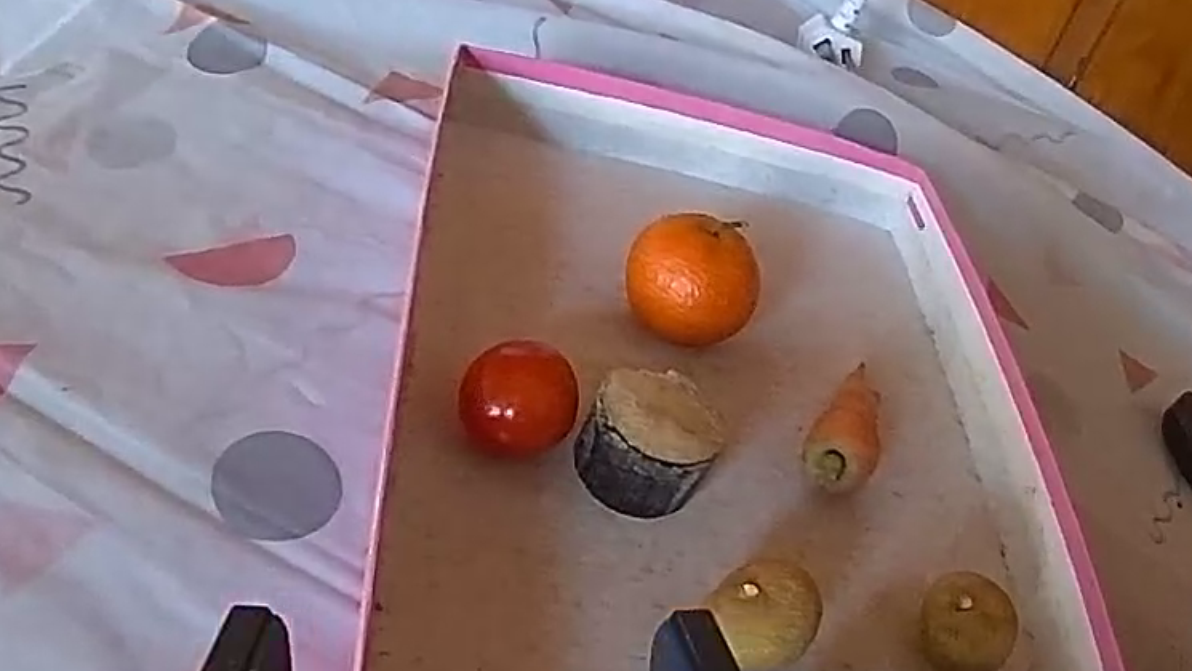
Ignoring the half of the frame that the carrot is in, which half remains to look at, left or right?

left

Imagine looking back at the camera from the far side of the scene. Would the red fruit at pixel <522, 394> be on your left or right compared to the carrot?

right

